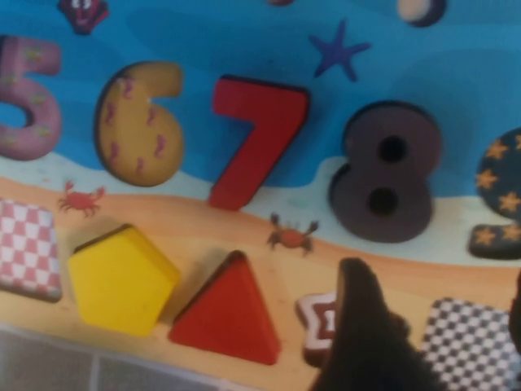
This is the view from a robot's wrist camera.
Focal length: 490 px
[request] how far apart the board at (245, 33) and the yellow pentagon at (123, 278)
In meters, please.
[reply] ~0.085 meters
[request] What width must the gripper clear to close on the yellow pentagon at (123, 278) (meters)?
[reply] ~0.035 meters
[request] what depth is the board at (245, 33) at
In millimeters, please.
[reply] ~142 millimeters
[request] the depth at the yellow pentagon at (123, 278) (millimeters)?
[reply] ~160 millimeters
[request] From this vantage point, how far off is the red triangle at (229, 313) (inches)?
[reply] ~6.3 inches
